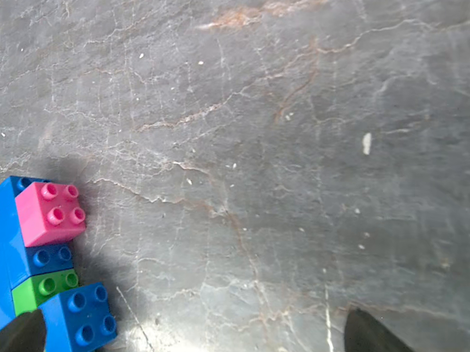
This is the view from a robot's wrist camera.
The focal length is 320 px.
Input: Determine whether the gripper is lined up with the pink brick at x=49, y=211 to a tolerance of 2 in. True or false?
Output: false
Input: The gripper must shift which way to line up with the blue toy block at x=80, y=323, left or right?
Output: left
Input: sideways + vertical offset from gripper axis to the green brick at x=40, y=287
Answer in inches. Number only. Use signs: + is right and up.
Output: [-3.6, -2.4]
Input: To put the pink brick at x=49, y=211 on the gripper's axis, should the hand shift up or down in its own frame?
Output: down
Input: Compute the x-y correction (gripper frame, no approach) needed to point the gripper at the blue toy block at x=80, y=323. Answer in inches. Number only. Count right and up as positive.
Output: [-2.5, -2.7]
